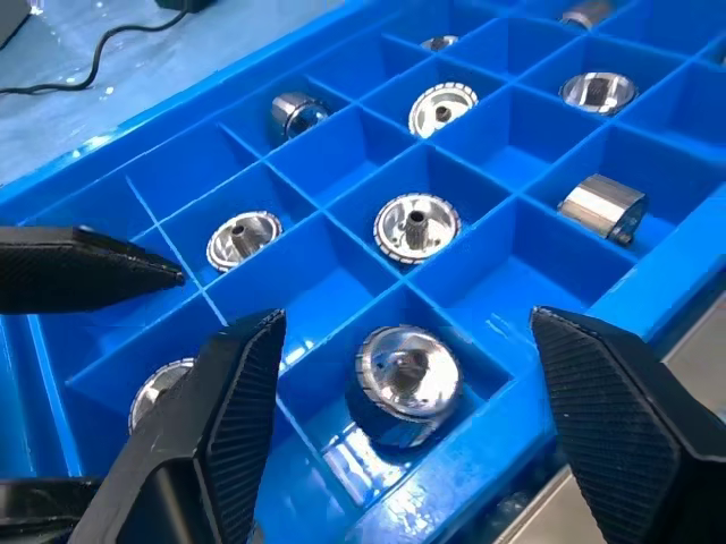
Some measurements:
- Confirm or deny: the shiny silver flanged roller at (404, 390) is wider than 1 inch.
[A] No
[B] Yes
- B
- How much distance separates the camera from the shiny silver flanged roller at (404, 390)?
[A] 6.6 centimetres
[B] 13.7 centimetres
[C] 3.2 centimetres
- B
